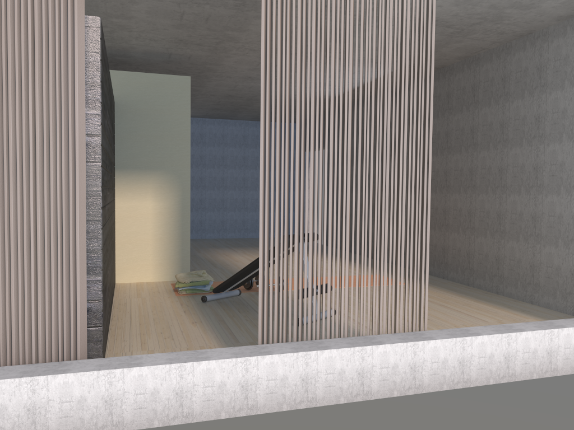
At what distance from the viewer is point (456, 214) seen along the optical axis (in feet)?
20.5

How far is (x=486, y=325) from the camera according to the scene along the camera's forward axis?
4.26 meters

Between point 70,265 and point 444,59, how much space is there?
5.16 metres

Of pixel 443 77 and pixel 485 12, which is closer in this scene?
pixel 485 12

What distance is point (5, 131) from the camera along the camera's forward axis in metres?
2.37

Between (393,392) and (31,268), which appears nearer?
(31,268)

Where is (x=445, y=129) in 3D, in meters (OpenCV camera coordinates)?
(2.06, -1.12, 6.45)

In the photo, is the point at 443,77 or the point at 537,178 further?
the point at 443,77

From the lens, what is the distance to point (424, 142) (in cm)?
312

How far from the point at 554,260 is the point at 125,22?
478 centimetres

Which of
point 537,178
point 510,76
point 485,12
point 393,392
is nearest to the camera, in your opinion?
point 393,392

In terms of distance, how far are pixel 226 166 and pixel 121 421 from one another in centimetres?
942

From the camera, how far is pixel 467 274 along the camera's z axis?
6.04m

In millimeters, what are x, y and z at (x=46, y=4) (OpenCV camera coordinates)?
(-1168, -1026, 2416)

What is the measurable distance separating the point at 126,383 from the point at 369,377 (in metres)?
1.31

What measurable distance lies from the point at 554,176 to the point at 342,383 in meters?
3.33

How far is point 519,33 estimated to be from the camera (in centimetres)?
509

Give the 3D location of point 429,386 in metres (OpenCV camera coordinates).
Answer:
(0.84, 1.01, 2.93)

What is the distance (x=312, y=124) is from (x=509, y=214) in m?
3.44

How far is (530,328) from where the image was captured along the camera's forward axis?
319 cm

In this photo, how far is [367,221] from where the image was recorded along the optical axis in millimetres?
8558

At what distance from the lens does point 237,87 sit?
792 cm

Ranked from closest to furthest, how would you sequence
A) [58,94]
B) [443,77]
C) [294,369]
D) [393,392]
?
[58,94] < [294,369] < [393,392] < [443,77]
